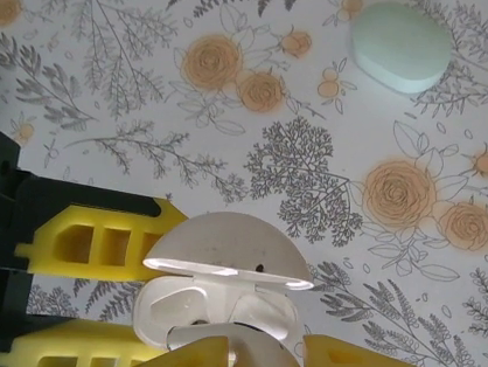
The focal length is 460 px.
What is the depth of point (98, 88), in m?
0.316
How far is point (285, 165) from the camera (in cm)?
28.0
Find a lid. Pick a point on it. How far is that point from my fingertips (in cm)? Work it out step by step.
Where the fingertips would meet: at (266, 358), depth ≈ 9.3 cm
Lid: at (222, 246), depth ≈ 11.9 cm
Ahead = object depth - fingertip depth = 11.9 - 9.3 = 2.6 cm
Right of the fingertips ≈ -1.1 cm
Down from the fingertips ≈ -2.0 cm
Total distance = √(ahead² + right² + down²) = √(2.6² + (-1.1)² + (-2.0)²) = 3.5 cm
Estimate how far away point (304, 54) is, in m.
0.295
